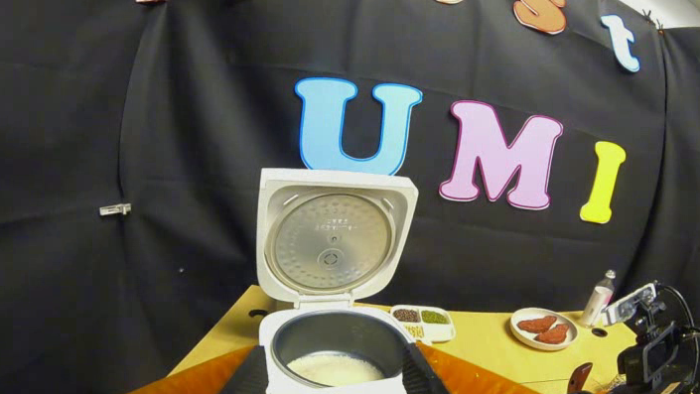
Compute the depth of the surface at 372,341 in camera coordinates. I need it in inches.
19.3
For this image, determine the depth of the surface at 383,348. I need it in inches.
18.6
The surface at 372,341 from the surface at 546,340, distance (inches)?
18.4
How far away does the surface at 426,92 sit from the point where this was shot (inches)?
30.8
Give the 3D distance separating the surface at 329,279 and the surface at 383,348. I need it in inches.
6.5
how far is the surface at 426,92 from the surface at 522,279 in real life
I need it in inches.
26.6
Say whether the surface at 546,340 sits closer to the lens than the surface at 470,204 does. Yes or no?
yes
